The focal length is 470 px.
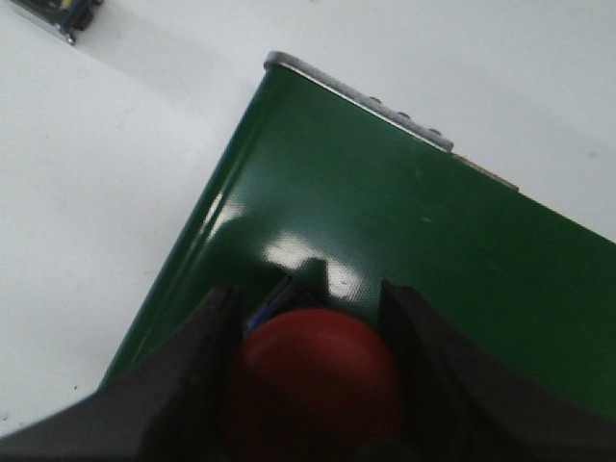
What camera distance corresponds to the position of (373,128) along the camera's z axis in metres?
0.186

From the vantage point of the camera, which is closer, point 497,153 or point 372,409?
point 372,409

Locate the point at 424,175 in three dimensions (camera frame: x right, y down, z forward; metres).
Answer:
(0.046, -0.013, 0.188)

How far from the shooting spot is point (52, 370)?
9.09 inches

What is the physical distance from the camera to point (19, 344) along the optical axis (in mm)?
230

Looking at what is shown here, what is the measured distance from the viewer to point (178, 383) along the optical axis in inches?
2.99

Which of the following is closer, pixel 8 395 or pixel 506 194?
pixel 506 194

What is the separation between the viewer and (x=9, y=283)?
231 millimetres

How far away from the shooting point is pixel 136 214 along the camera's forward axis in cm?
24.0

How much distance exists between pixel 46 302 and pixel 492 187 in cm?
21.3

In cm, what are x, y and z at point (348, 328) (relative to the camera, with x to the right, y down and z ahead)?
(0.9, 2.7, 10.7)

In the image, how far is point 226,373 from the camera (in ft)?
0.342

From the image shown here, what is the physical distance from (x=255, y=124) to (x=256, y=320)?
0.241 feet

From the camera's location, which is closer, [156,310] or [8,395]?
[156,310]

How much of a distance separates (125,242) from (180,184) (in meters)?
0.040

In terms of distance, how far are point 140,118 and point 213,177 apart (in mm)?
85

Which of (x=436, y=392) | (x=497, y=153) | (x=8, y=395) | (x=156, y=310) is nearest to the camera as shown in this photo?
(x=436, y=392)

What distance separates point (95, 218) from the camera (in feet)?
0.780

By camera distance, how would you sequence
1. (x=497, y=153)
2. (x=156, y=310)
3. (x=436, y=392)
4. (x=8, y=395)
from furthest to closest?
1. (x=497, y=153)
2. (x=8, y=395)
3. (x=156, y=310)
4. (x=436, y=392)

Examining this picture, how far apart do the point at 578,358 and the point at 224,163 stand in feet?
0.530

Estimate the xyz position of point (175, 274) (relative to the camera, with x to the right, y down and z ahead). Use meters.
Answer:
(-0.049, 0.024, 0.175)

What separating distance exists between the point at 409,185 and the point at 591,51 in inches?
7.03

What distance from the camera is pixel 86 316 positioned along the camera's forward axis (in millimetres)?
234
